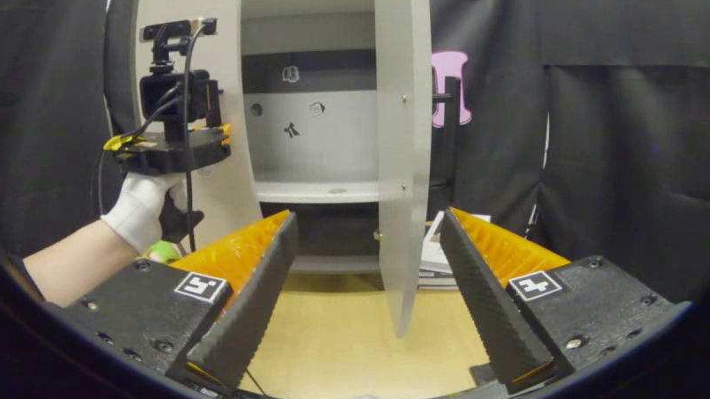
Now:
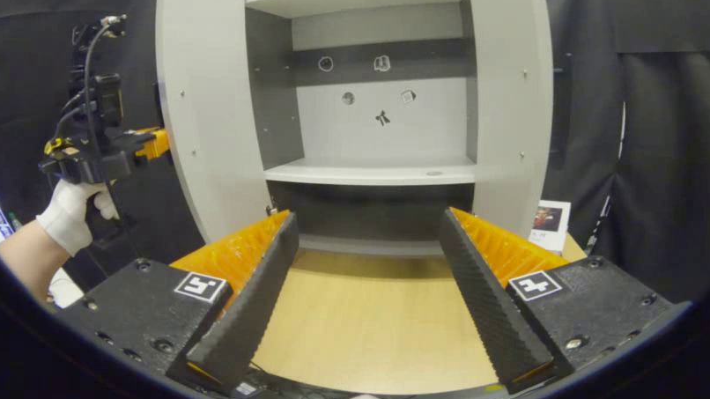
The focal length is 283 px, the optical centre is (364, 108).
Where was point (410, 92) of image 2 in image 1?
[319, 104]
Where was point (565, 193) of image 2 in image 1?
[485, 205]
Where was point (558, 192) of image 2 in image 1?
[478, 204]
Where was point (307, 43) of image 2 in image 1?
hidden
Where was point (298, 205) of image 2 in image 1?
hidden
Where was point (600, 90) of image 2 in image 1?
[523, 101]
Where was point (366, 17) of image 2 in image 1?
[277, 25]
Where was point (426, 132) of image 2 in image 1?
[335, 146]
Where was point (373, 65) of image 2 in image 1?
[282, 76]
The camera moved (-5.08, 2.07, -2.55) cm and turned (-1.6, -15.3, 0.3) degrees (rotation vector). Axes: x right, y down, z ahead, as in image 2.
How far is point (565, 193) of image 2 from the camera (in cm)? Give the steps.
Same point in image 1: (485, 205)
Lens distortion: too large to triangulate
Depth by eye ≈ 98.7 cm
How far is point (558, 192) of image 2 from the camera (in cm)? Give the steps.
Same point in image 1: (478, 204)
Lens distortion: too large to triangulate
Depth by eye ≈ 99.3 cm
